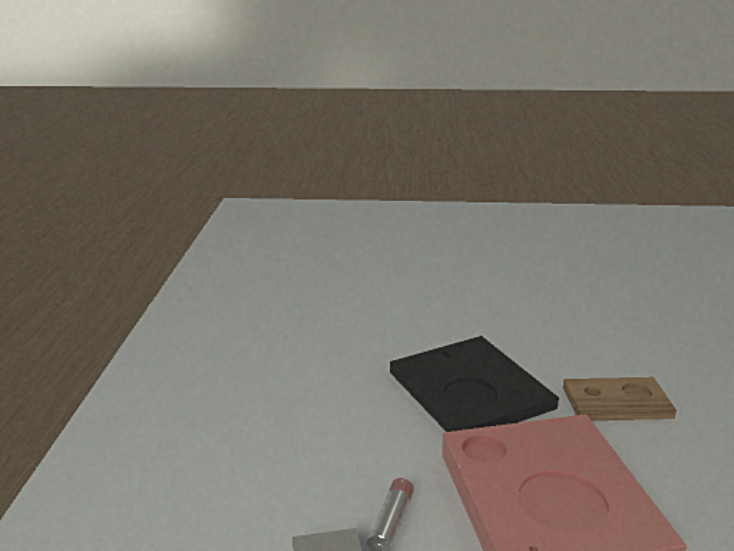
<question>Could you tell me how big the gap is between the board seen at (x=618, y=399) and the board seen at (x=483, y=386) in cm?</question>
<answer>1.1</answer>
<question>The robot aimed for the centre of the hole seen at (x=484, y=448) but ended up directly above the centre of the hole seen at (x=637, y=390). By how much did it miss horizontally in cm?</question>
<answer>14.8</answer>
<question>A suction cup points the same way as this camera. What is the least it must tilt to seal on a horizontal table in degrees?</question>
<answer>64</answer>
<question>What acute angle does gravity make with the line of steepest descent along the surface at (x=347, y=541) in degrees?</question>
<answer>90</answer>
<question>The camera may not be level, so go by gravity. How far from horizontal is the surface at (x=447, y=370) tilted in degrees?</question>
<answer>0</answer>
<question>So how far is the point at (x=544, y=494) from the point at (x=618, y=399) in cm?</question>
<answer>13.1</answer>
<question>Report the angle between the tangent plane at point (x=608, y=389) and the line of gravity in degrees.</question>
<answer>89</answer>
